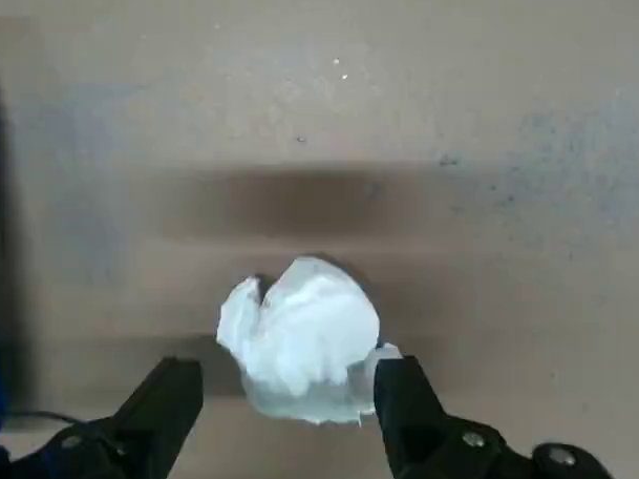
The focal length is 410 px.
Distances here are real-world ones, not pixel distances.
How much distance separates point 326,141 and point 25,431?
19.5cm

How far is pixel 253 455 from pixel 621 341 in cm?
18.0

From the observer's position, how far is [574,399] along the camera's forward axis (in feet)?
0.625

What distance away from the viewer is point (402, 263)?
17.6 cm

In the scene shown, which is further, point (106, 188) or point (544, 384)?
point (544, 384)

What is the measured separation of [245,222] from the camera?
17.1 centimetres

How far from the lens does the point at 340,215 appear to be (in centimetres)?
17.1

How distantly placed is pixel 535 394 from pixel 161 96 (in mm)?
212

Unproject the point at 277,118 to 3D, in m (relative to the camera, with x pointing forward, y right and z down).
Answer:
(0.163, -0.017, -0.049)

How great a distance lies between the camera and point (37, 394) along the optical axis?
0.612 ft

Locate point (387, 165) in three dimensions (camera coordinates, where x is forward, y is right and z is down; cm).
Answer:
(16.7, 2.8, -3.0)

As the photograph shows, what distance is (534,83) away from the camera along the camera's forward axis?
0.161 meters

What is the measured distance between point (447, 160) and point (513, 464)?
0.115m

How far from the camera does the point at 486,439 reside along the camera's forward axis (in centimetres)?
9.0

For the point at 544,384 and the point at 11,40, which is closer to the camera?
the point at 11,40

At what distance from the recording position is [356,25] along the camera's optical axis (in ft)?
0.512

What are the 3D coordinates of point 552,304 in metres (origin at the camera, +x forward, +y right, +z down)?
(0.181, 0.104, 0.029)

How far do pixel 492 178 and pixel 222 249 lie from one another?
11.7 cm

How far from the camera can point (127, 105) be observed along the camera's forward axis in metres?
0.161

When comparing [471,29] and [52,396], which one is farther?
[52,396]
